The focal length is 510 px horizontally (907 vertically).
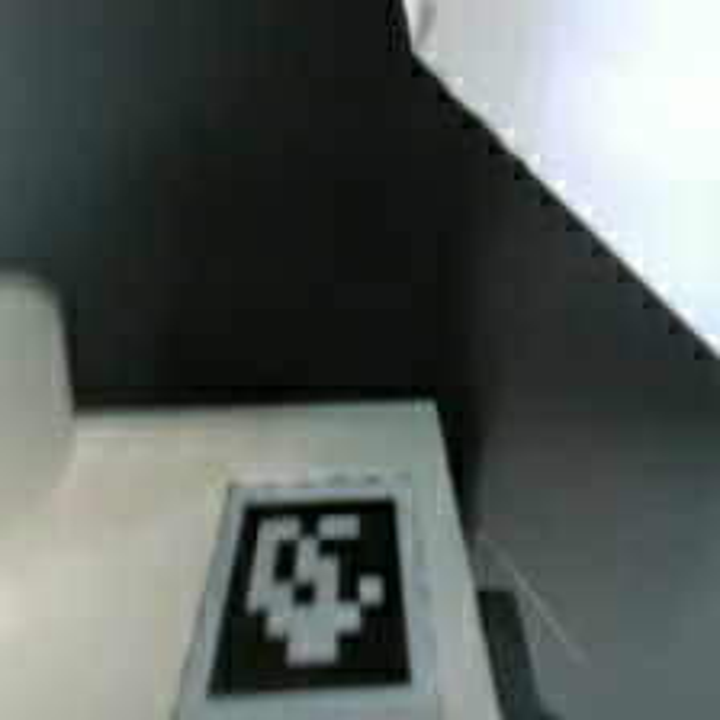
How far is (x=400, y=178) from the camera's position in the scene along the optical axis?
3.43 inches

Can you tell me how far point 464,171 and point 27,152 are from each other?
0.243 ft

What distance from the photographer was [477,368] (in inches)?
3.69

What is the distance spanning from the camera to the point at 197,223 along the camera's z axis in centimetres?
8.9

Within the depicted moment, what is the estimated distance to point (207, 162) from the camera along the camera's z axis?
0.09 meters

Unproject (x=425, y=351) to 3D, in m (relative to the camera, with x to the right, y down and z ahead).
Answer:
(0.011, 0.000, 0.093)

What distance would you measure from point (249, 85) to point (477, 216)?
41 mm

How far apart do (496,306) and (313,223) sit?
0.111 feet

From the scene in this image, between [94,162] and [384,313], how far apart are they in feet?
0.17

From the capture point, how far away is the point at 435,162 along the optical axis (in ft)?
0.28

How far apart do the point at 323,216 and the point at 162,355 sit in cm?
3.3

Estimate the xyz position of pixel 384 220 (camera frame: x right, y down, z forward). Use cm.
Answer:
(0.3, -1.3, 8.9)

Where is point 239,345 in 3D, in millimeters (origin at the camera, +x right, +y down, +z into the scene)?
(-23, -1, 93)

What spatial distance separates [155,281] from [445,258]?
0.05 meters

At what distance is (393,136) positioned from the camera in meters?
0.09

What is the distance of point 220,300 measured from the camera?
0.09 meters

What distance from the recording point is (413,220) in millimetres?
89

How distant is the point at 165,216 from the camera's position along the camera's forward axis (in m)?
0.09
